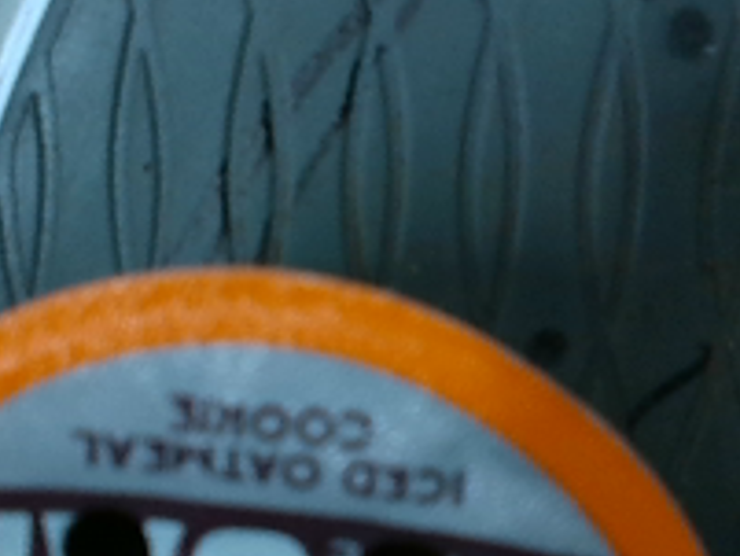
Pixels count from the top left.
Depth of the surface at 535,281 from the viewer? 0.097 m
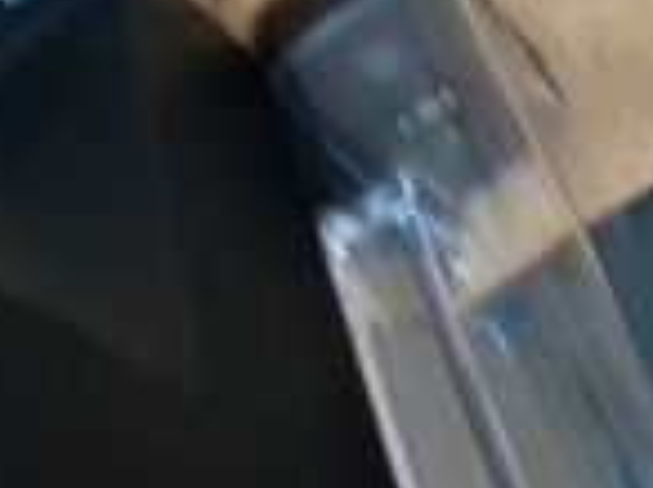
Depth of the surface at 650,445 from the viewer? 0.339 m
